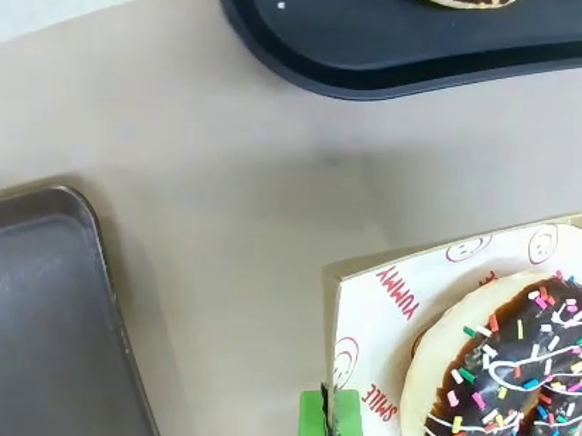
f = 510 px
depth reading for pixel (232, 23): 0.293 metres
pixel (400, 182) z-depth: 0.315 metres
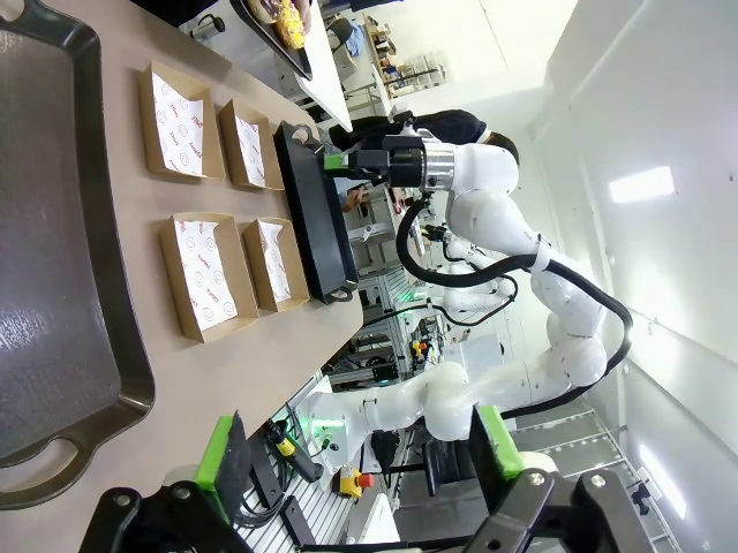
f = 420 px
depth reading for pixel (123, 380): 0.322 metres
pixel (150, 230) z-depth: 0.407 metres
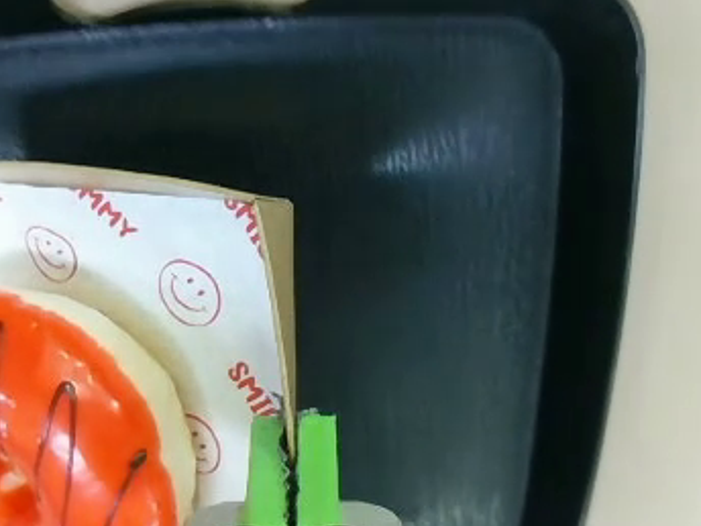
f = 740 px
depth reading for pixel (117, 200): 0.156 metres
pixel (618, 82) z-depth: 0.222 metres
